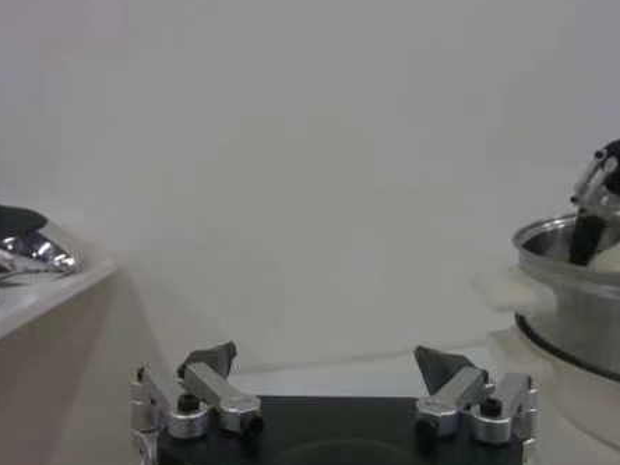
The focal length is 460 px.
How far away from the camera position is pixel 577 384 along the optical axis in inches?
13.20

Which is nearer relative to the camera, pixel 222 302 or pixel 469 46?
pixel 469 46

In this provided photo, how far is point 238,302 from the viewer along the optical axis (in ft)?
2.316

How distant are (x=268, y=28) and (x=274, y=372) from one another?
50.2 cm

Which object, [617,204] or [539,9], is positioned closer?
[617,204]

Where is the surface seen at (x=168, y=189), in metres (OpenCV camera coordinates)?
(-0.209, -0.063, 0.676)

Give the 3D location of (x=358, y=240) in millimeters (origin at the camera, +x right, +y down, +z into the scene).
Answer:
(71, 13, 683)

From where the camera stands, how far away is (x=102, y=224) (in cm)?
68.8

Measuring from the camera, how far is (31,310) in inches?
19.31

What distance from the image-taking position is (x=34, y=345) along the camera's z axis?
2.400 feet

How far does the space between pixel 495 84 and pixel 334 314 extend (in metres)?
0.403

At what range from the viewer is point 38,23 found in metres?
0.639

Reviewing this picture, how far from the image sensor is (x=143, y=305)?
71.2cm

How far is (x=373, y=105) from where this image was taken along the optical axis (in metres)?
0.649

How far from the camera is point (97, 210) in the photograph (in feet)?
2.244

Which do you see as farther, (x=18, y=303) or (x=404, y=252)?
(x=404, y=252)

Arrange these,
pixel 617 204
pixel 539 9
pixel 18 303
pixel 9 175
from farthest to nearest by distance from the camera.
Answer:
1. pixel 9 175
2. pixel 539 9
3. pixel 18 303
4. pixel 617 204

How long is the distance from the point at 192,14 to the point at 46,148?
0.286 metres

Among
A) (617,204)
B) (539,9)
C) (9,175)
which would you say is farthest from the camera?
(9,175)

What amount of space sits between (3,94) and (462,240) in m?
0.699

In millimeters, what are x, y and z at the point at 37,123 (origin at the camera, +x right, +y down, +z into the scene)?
(-396, -157, 663)

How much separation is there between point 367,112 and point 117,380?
57.7 centimetres

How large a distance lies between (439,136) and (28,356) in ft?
2.392
